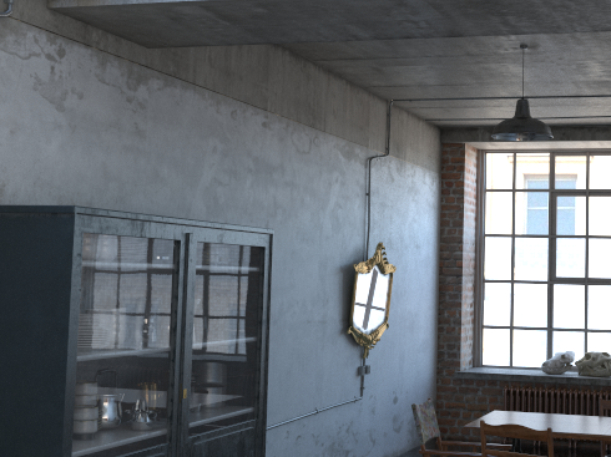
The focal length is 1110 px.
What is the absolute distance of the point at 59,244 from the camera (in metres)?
5.52

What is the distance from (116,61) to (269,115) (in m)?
2.30

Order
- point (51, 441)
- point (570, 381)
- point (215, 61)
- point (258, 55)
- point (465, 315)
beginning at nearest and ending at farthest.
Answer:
point (51, 441) → point (215, 61) → point (258, 55) → point (570, 381) → point (465, 315)

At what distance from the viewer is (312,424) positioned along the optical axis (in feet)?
32.9

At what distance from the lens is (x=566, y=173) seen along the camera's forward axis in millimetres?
14142

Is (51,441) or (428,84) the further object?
(428,84)

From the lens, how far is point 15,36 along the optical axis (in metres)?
6.02

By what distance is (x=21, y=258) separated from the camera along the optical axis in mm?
5591

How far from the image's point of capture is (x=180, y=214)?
771 centimetres

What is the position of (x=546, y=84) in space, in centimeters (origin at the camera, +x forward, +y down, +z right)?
(1053, -140, 234)

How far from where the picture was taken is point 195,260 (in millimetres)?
6661

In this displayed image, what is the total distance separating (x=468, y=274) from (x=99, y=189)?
8064 millimetres

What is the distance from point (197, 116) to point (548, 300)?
754 cm

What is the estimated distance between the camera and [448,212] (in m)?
13.9

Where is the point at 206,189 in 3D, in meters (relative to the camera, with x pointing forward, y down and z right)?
(8.05, -0.28, -0.70)

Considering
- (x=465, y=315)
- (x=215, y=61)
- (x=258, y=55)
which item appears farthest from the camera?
(x=465, y=315)

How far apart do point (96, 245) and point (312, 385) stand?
181 inches

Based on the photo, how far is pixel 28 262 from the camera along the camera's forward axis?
18.3 feet

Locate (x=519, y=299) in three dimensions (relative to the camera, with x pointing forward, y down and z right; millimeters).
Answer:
(14303, 933, 2790)

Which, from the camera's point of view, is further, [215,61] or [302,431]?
[302,431]

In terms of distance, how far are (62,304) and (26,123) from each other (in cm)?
118

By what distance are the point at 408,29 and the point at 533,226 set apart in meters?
8.36

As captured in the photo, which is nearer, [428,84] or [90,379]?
[90,379]
